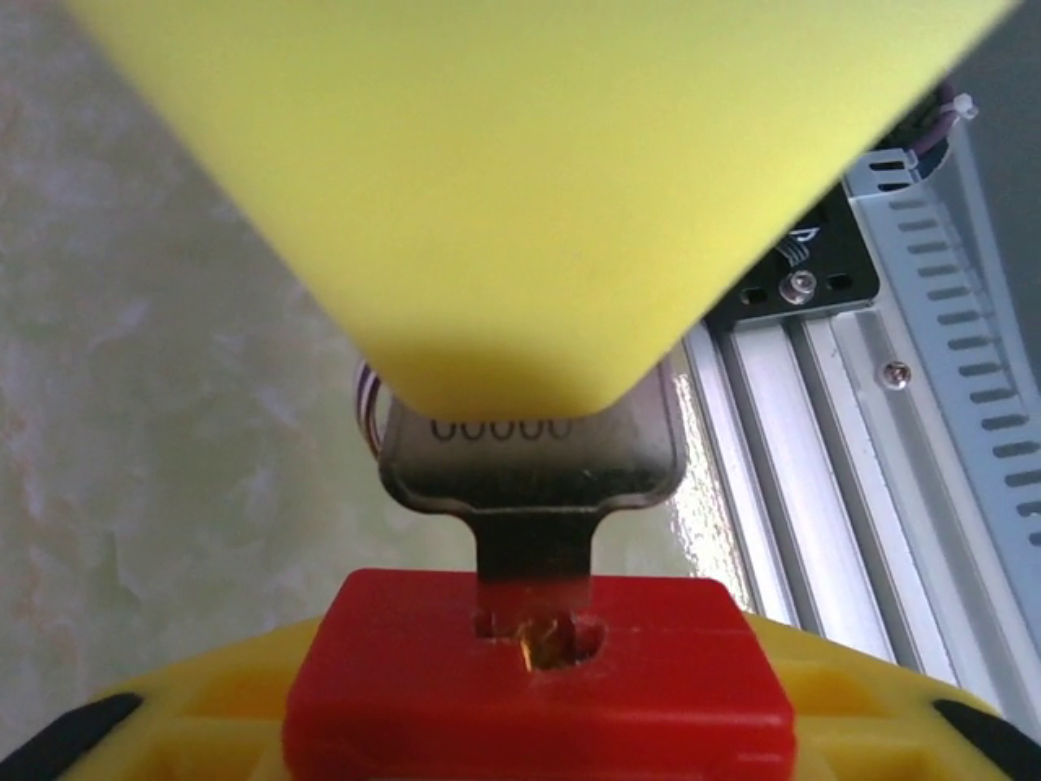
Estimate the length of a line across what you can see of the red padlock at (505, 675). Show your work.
Physical size ≈ 3.7 cm
Edge pixels: (300, 675), (775, 675)
Size in the image = 775 - 300 = 475 px
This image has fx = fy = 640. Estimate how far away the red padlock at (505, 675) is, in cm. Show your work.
Depth = focal length × physical size / size in the image = 640 × 3.7 / 475 = 5.0 cm
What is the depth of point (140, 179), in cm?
27.1
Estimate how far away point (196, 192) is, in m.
0.269
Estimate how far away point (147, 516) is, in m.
0.226
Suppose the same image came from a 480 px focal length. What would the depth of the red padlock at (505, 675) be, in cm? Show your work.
Depth = focal length × physical size / size in the image = 480 × 3.7 / 475 = 3.7 cm
